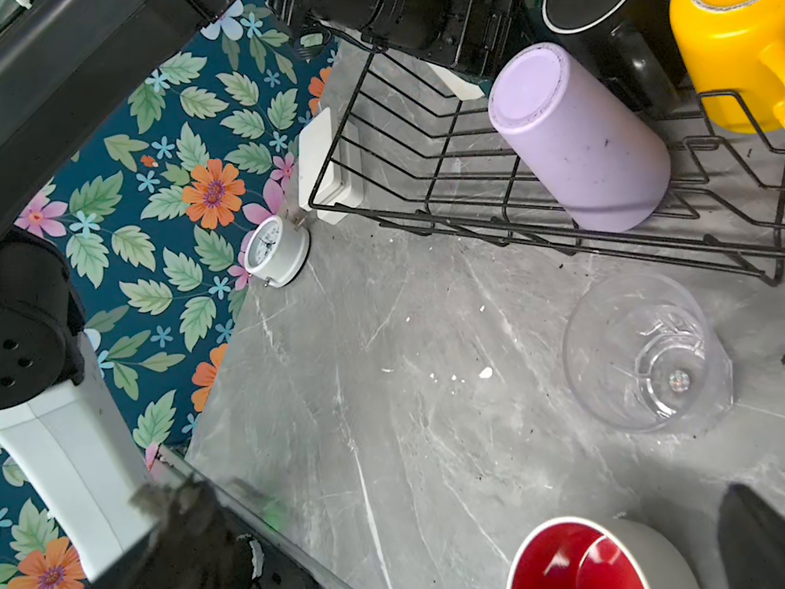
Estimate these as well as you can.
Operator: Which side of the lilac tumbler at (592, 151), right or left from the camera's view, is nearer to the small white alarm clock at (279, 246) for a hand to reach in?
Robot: Left.
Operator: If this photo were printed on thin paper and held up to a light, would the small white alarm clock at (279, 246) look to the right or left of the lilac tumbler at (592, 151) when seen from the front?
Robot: Left.
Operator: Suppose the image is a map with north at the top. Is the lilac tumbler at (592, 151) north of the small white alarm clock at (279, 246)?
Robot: Yes.
